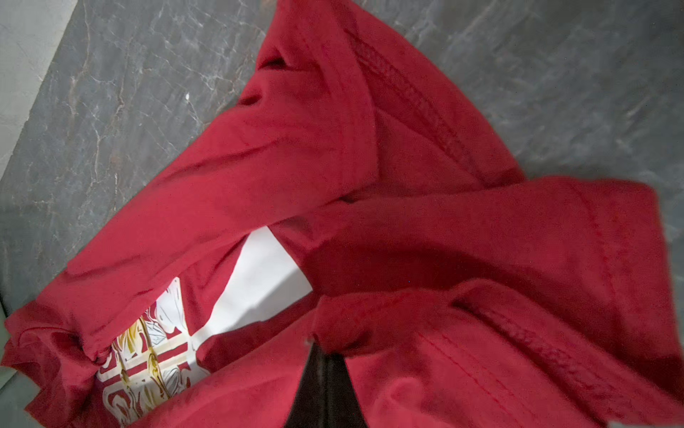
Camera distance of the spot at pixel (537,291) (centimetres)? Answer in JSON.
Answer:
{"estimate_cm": 9.9}
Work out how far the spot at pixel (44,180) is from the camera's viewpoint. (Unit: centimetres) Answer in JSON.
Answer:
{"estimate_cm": 27.3}
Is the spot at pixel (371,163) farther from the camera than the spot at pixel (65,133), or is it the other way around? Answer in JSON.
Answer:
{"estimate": "spot at pixel (65,133)"}
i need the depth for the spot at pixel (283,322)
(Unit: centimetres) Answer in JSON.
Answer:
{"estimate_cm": 15.0}
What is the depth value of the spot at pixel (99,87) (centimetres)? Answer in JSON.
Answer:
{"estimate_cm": 21.8}
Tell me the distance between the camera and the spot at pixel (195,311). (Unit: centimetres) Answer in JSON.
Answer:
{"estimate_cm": 17.9}
